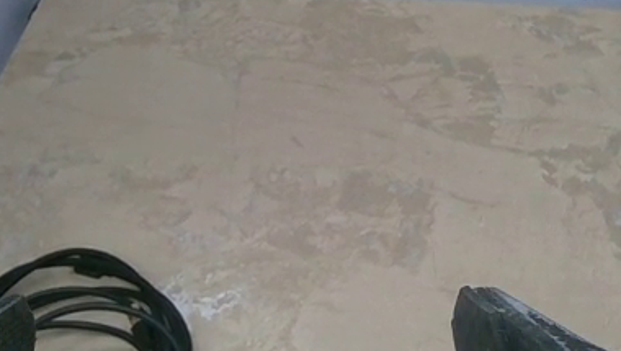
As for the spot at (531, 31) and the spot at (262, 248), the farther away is the spot at (531, 31).
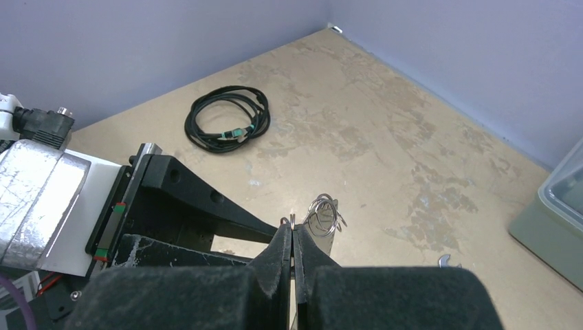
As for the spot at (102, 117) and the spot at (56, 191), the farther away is the spot at (102, 117).
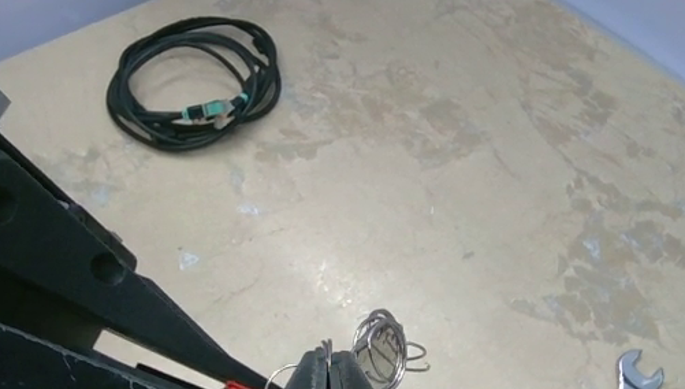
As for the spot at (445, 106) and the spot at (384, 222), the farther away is the spot at (445, 106).
